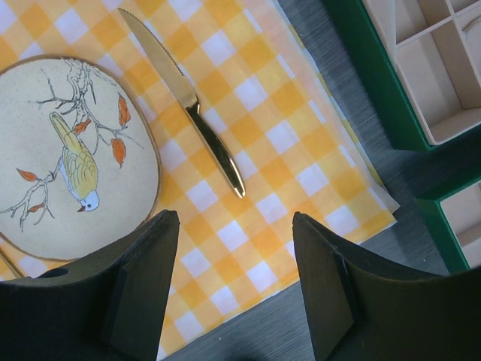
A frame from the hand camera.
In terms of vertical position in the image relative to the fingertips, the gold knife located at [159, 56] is further up.
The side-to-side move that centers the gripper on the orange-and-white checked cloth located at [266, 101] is 3cm right.
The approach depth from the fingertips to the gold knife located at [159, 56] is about 19cm.
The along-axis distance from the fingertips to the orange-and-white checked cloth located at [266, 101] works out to 16cm.
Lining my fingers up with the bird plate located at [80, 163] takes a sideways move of 16cm left.
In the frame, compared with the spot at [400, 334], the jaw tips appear higher.
